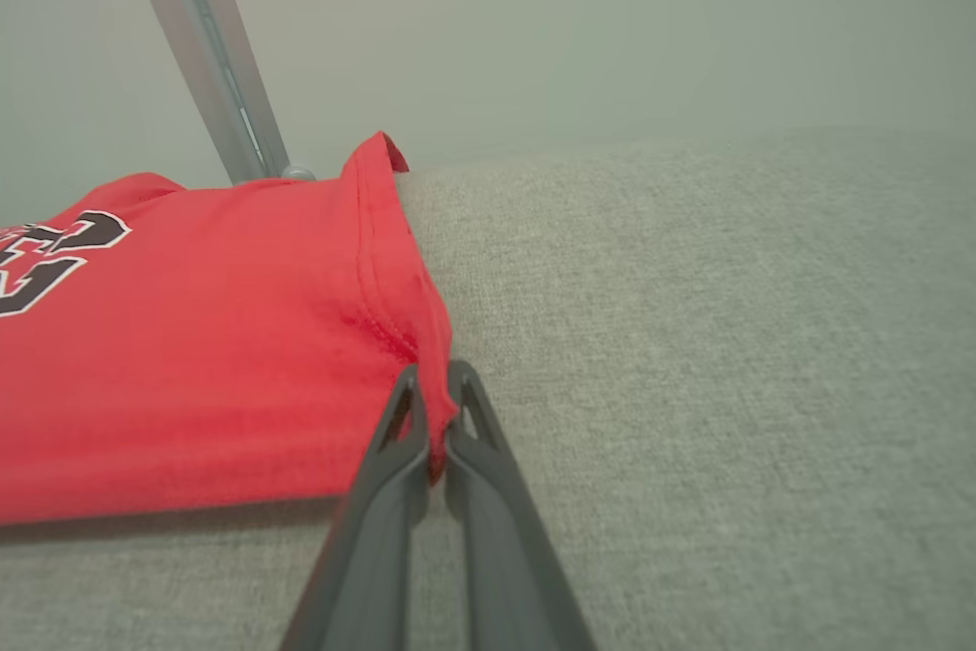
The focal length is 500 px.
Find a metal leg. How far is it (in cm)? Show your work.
Position in the image: (218, 78)
Edges: (190, 93), (256, 64)
Apparent span = sqrt((256 - 190)**2 + (93 - 64)**2) = 72 px
True span ~ 7.4 cm
Distance from the camera = focal length * true span / apparent span = 500 * 7.4 / 72 = 51.4 cm
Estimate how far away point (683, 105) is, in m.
0.503
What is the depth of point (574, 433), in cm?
12.1
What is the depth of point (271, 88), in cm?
50.2
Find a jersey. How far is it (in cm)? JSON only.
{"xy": [77, 379], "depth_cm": 14.0}
